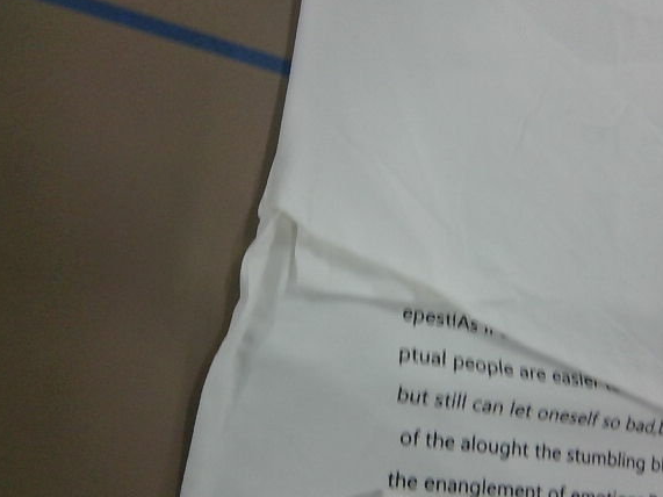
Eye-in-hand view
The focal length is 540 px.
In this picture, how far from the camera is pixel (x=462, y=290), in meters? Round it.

0.28m

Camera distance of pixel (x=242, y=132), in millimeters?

292mm

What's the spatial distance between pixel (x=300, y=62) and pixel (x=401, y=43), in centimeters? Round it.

6cm

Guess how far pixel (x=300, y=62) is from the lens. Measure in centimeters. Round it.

31cm

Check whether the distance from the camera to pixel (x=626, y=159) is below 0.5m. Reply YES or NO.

YES

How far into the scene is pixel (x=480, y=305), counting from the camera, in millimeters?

284mm

